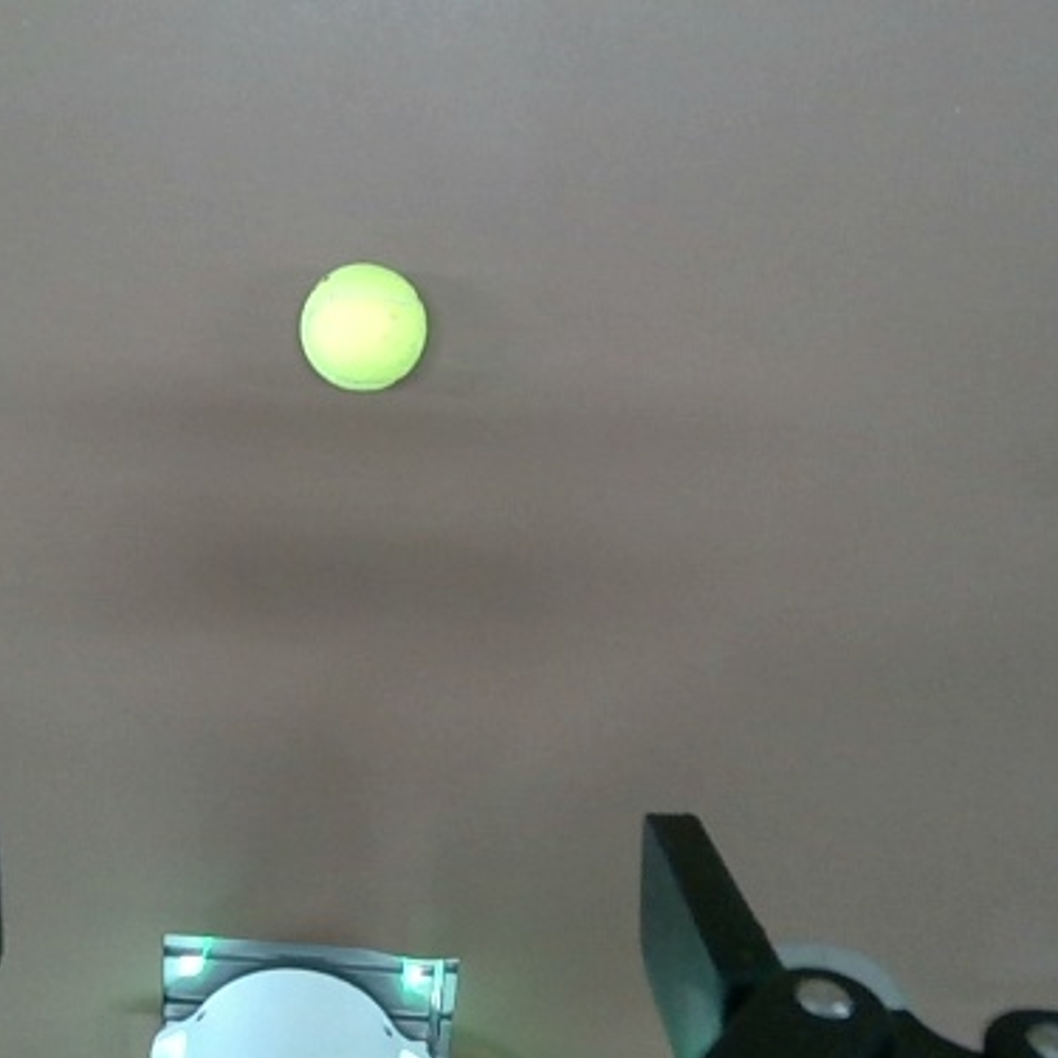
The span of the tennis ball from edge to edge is 0.064 meters.
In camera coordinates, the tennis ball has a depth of 0.553 meters.
